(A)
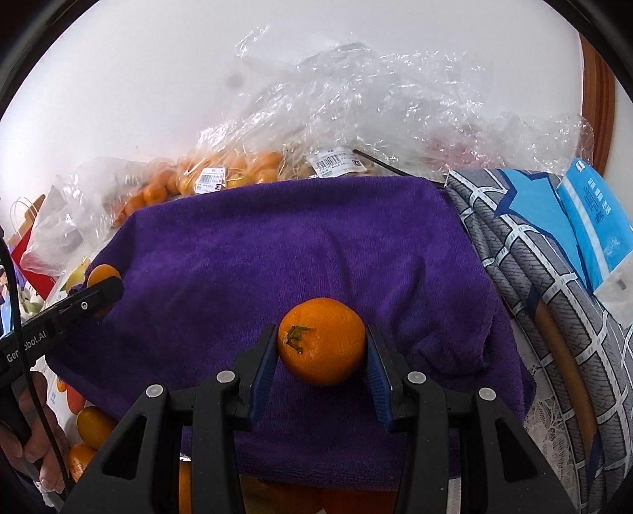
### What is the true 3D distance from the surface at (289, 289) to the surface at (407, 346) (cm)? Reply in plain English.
Around 8.5 centimeters.

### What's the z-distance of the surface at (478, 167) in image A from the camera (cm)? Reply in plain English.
20.3 centimeters, roughly.

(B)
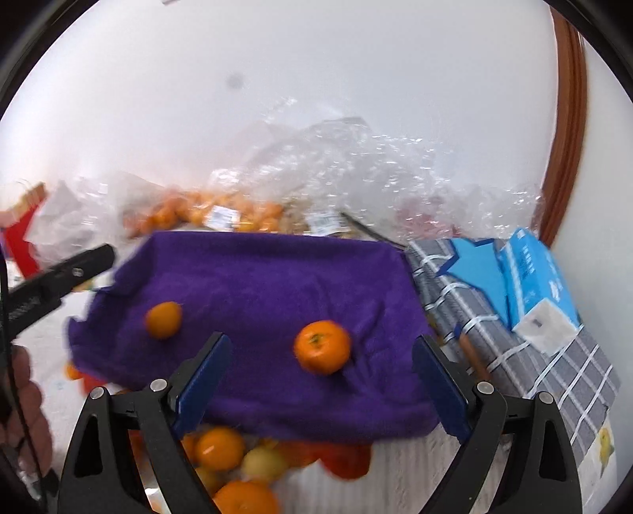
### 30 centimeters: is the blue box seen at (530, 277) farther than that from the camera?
no

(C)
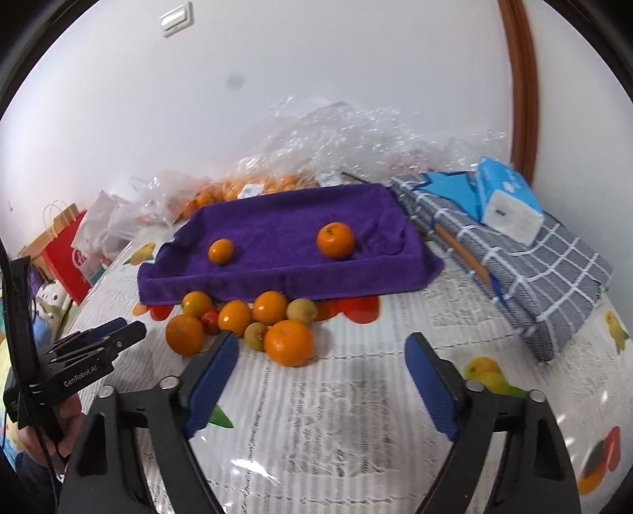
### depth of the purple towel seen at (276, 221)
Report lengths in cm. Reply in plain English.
That's 38.5 centimeters.

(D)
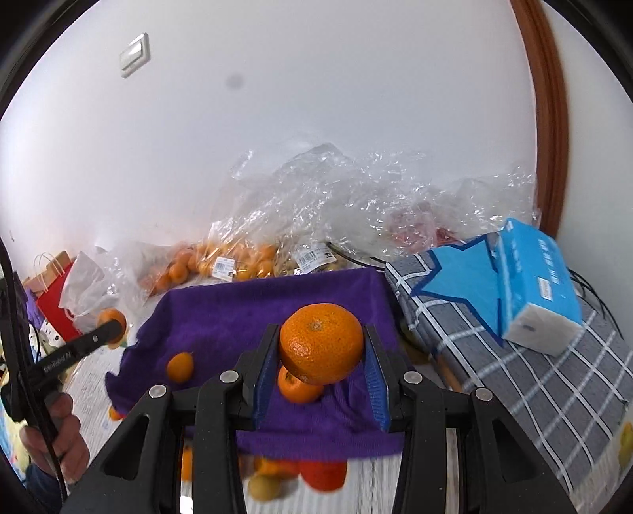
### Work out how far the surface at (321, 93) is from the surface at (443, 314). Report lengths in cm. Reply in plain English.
I'd say 36.8 centimeters.

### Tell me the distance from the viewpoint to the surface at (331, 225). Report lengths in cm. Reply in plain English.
I'd estimate 37.5 centimeters.

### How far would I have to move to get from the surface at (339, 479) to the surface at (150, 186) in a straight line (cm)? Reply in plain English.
I get 61.3 centimeters.

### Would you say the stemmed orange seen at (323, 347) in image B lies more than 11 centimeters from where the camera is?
yes

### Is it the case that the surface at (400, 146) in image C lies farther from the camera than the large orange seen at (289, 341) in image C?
yes

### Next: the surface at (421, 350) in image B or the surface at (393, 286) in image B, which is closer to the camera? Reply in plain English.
It's the surface at (421, 350) in image B.

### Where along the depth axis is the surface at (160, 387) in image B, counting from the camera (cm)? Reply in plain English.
About 6.4 centimeters.

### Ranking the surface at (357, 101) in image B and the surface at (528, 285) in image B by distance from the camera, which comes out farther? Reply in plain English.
the surface at (357, 101) in image B

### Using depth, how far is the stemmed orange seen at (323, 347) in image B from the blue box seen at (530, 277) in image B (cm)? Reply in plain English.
It's about 23.3 centimeters.

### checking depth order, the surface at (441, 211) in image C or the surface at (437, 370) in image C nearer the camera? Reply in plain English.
Looks like the surface at (437, 370) in image C.

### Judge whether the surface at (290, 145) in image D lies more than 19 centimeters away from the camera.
yes

